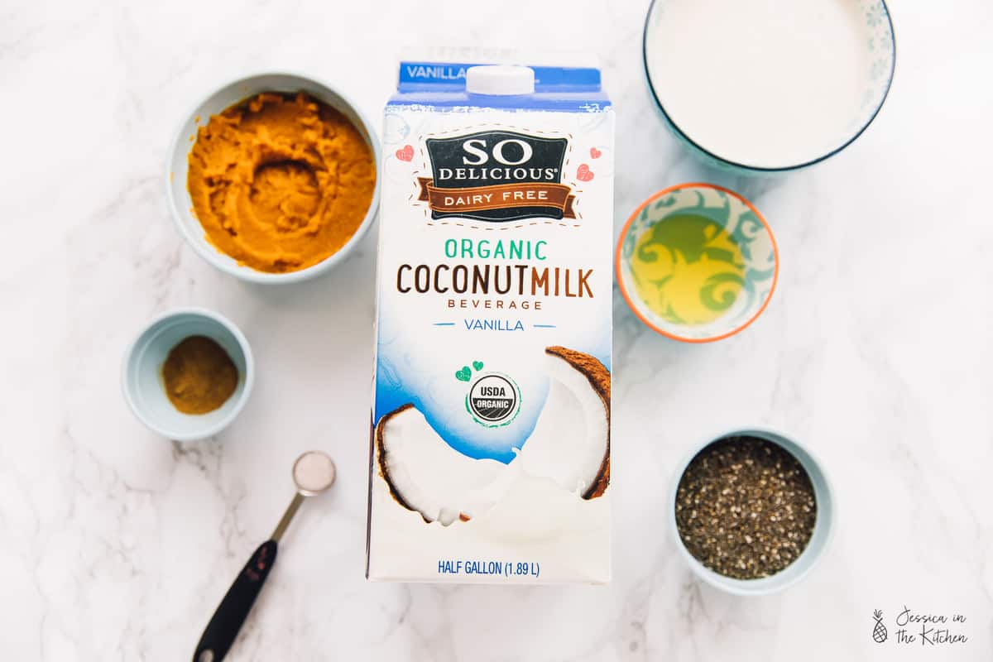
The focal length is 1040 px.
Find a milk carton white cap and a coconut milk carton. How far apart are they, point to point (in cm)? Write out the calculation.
Milk carton white cap: at (500, 79), depth ≈ 44.6 cm
Coconut milk carton: at (493, 328), depth ≈ 43.6 cm
Difference across the image ≈ 10.7 cm
Depth difference = 44.6 - 43.6 = 1.0 cm
Straight-line distance = √(difference across the image² + depth difference²) = √(10.7² + 1.0²) = 10.7 cm
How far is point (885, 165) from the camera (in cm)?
55.3
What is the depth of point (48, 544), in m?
0.54
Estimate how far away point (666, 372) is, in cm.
54.2
